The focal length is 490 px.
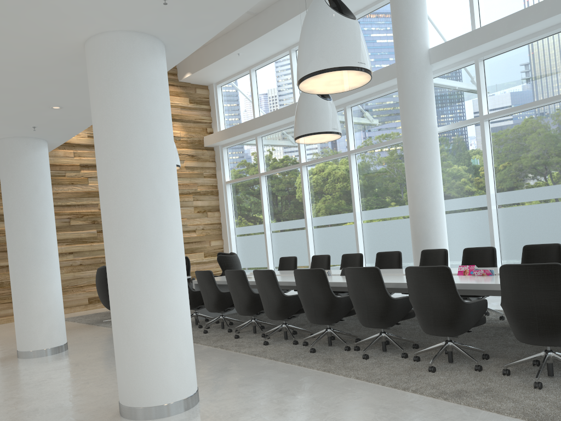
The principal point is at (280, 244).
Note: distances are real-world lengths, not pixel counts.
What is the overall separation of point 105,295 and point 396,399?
712cm

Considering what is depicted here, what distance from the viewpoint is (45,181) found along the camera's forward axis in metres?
7.02

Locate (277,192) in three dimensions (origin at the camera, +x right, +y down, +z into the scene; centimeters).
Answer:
(-8, -142, 1324)

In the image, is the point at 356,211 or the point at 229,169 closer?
the point at 356,211

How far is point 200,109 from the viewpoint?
14.5 m

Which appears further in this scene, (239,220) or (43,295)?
(239,220)

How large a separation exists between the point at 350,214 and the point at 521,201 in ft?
12.9

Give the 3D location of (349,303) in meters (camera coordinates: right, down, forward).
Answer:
(0.80, 0.69, 5.58)

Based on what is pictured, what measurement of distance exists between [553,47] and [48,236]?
27.5 feet

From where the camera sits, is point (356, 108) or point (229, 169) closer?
point (356, 108)

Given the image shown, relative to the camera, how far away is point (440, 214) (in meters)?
8.96

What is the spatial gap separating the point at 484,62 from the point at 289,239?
6.32 meters

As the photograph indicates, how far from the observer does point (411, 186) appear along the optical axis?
9.10 m

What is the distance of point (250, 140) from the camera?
13865 millimetres

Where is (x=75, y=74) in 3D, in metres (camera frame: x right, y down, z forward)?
(-1.97, -1.63, 4.68)

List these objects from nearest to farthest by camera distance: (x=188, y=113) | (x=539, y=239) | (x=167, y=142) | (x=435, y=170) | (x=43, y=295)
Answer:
(x=167, y=142) < (x=43, y=295) < (x=539, y=239) < (x=435, y=170) < (x=188, y=113)

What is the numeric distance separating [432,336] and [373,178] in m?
5.70

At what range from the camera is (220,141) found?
13969mm

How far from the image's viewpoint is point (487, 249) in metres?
6.59

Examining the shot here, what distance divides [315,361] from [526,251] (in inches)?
124

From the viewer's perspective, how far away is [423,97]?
890cm

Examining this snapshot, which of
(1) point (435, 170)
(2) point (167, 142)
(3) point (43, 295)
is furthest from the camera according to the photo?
(1) point (435, 170)

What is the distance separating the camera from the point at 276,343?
6204 millimetres
